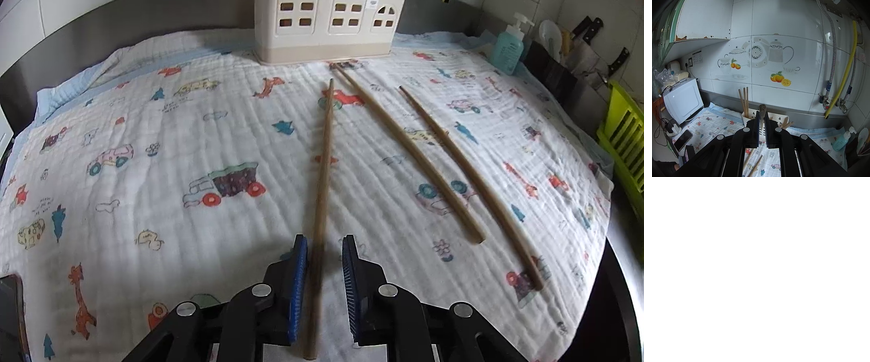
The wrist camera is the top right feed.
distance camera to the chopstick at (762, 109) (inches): 4.9
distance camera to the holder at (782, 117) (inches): 13.8
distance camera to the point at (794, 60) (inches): 12.8
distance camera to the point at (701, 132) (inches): 14.4
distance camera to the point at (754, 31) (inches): 12.3
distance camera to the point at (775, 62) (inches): 14.0
